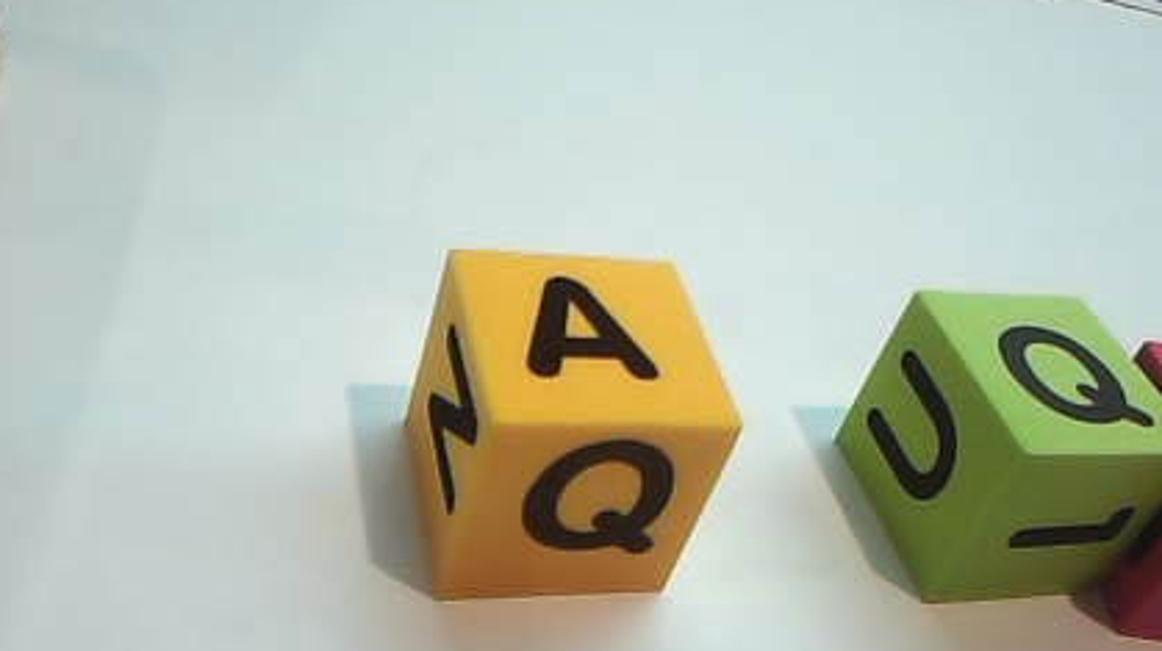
### For someone facing the lens head-on, which arm, left or right, could reach the lime green block seen at (1008, 439) without crossing their body?
Left

### To move the lime green block seen at (1008, 439) away from the middle of the image, do I slide it right or left?
Right

